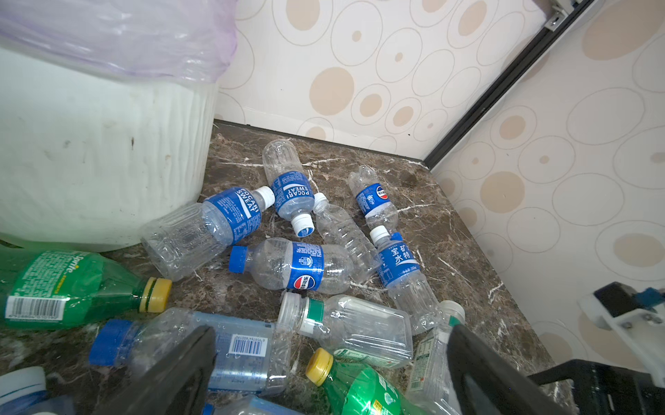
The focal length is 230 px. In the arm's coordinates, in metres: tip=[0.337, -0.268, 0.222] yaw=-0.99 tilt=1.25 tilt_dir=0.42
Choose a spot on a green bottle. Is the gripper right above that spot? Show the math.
Green bottle: pixel (61, 288)
Spot straight below the gripper: (244, 394)
Offset right in the picture ≈ -0.157 m
Offset up in the picture ≈ 0.055 m
Picture right, in the arm's axes = (cos(yaw), sin(yaw)) = (cos(-0.99), sin(-0.99)) = (0.549, -0.836)
Picture up, in the arm's axes = (-sin(yaw), cos(yaw)) = (0.836, 0.549)
Move = offset right · picture right + offset up · picture up = -0.157 · (0.549, -0.836) + 0.055 · (0.836, 0.549) = (-0.040, 0.161) m
New position = tip + move = (0.337, -0.268) + (-0.040, 0.161) = (0.297, -0.107) m
Distance to move = √((-0.040)² + 0.161²) = 0.166 m
Lined up (within 0.02 m)? 0.166 ≥ 0.02, so no
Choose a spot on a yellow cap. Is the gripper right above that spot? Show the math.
Yellow cap: pixel (319, 366)
Spot straight below the gripper: (244, 394)
Offset right in the picture ≈ 0.071 m
Offset up in the picture ≈ 0.025 m
Picture right, in the arm's axes = (cos(yaw), sin(yaw)) = (cos(-0.99), sin(-0.99)) = (0.549, -0.836)
Picture up, in the arm's axes = (-sin(yaw), cos(yaw)) = (0.836, 0.549)
Move = offset right · picture right + offset up · picture up = 0.071 · (0.549, -0.836) + 0.025 · (0.836, 0.549) = (0.060, -0.046) m
New position = tip + move = (0.337, -0.268) + (0.060, -0.046) = (0.397, -0.314) m
Distance to move = √(0.060² + (-0.046)²) = 0.076 m
Lined up (within 0.02 m)? 0.076 ≥ 0.02, so no
